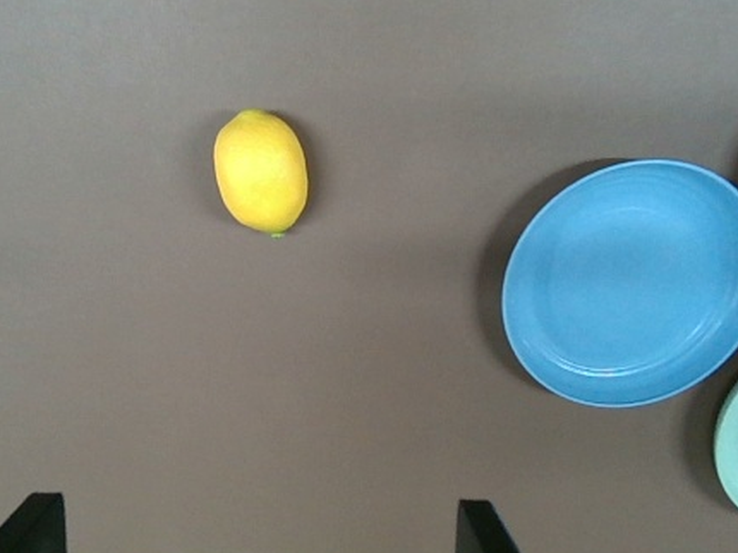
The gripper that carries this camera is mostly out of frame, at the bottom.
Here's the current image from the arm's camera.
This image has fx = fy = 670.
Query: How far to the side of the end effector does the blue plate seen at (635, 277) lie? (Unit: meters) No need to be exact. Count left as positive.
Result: -0.27
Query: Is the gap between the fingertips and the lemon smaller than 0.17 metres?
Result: no
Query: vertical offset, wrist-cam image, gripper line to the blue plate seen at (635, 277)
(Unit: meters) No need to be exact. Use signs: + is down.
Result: -0.03
